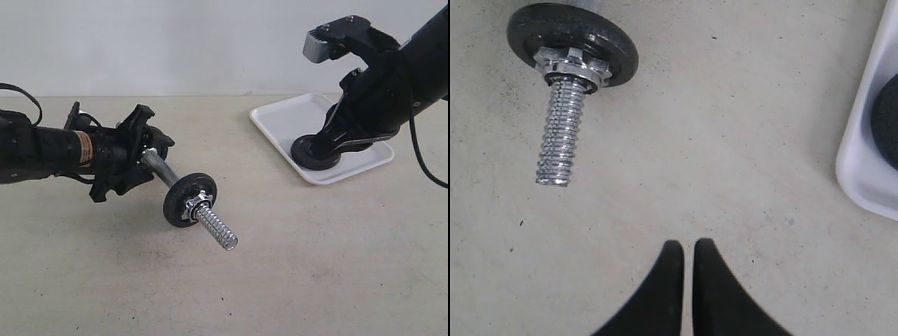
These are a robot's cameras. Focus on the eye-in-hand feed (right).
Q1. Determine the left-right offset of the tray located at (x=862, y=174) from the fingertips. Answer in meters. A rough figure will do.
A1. right by 0.13

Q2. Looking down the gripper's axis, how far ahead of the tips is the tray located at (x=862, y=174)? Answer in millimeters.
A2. 165

